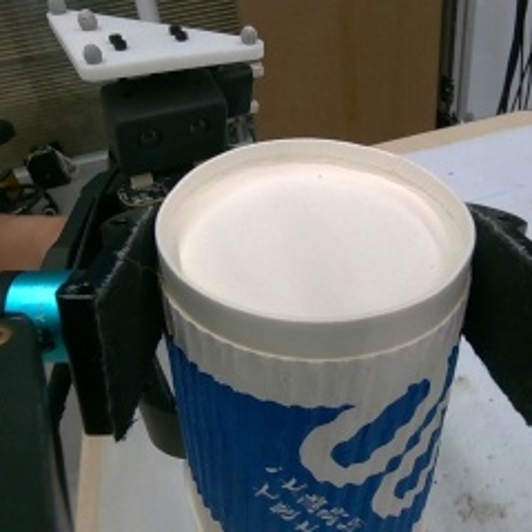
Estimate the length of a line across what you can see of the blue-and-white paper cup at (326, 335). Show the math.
True span ≈ 5.3 cm
Opposite edges: (169, 335), (457, 335)
Apparent span = 457 - 169 = 288 px
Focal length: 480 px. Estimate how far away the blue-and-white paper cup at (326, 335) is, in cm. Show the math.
Distance from the camera = focal length * true span / apparent span = 480 * 5.3 / 288 = 8.8 cm
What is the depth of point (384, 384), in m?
0.080
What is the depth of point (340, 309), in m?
0.079
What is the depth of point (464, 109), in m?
1.886
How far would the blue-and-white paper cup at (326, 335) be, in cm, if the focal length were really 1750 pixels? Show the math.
Distance from the camera = focal length * true span / apparent span = 1750 * 5.3 / 288 = 32.2 cm
